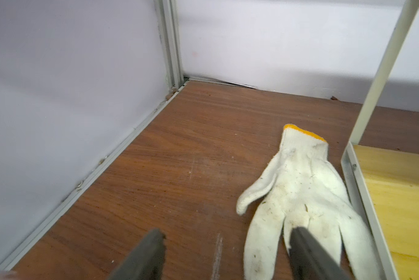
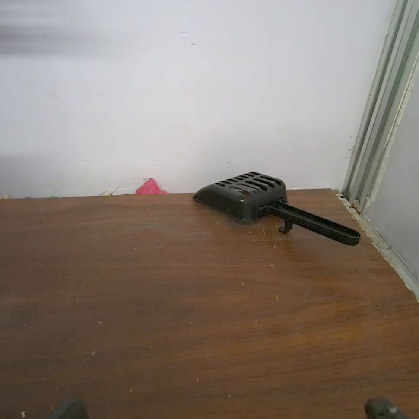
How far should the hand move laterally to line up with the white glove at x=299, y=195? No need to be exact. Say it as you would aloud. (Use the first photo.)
right by eight centimetres
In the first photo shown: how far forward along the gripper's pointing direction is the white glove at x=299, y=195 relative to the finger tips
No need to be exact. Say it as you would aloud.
ten centimetres
